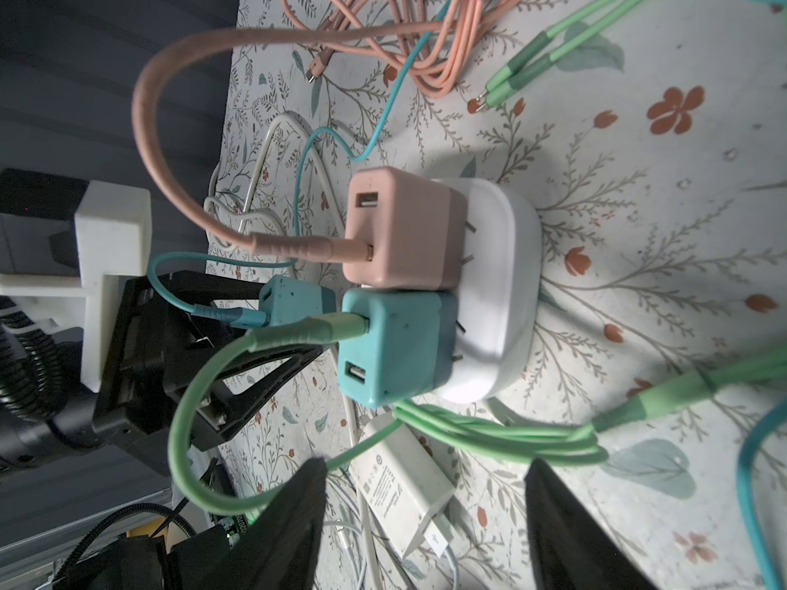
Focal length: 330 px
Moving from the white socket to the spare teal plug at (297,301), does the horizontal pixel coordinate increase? No.
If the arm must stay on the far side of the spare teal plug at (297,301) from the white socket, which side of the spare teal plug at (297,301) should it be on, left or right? Left.
